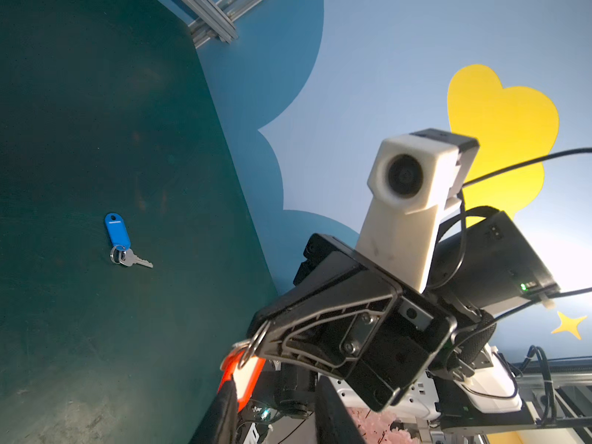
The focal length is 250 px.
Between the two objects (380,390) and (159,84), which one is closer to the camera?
(380,390)

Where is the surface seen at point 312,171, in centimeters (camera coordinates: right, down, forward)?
(3.9, -11.6, 66.2)

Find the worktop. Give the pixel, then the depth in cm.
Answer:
(53,115), 27.4 cm

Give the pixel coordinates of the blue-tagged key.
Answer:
(120,239)

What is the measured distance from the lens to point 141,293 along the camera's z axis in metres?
0.312

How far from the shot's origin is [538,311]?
60.0cm

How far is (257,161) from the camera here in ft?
2.254

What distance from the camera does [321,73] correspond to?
620 millimetres

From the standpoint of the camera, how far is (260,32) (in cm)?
63.3

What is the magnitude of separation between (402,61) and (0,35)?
0.636 metres

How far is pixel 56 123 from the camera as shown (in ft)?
0.902

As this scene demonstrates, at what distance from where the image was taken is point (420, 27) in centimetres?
56.6

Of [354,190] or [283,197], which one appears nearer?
[354,190]

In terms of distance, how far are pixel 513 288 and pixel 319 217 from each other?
0.508 meters

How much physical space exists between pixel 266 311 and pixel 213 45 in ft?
2.397

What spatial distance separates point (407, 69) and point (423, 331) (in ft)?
1.932

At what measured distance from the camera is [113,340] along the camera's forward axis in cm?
26.1

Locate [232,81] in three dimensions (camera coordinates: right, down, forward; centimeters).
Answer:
(-16.9, -33.3, 66.5)

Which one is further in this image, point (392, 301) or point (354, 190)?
point (354, 190)
